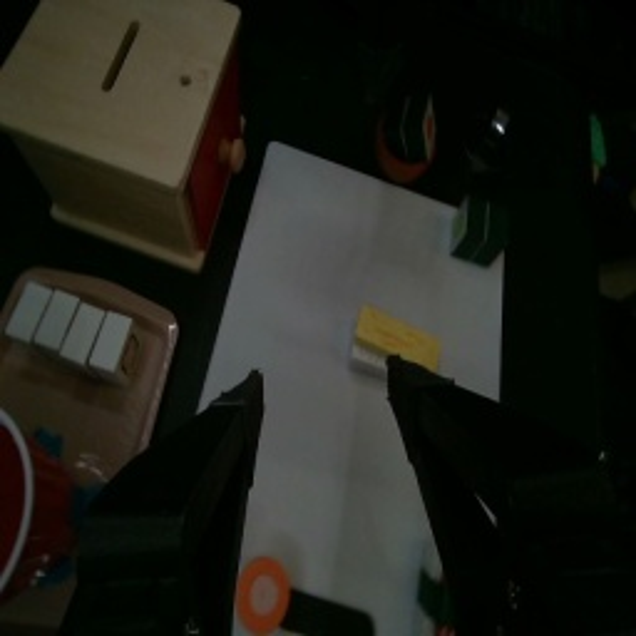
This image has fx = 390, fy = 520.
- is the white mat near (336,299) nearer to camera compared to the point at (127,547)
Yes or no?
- No
